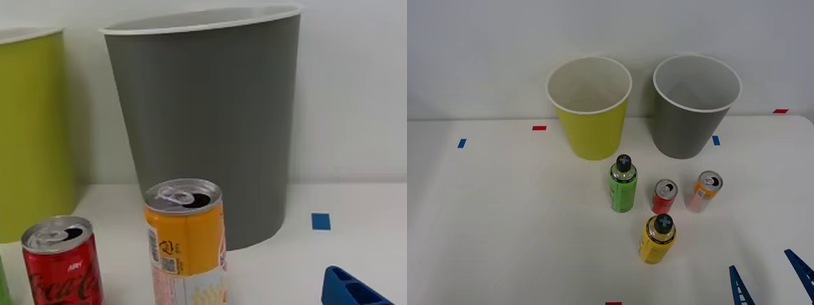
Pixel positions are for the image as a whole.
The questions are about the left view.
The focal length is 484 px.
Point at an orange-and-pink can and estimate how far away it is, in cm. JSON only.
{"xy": [190, 277], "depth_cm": 31.2}
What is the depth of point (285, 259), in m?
0.469
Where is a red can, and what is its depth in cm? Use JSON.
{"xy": [69, 289], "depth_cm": 33.3}
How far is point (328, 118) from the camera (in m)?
0.604
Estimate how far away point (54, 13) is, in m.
0.628
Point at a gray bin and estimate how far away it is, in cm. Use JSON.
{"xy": [210, 118], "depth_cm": 44.1}
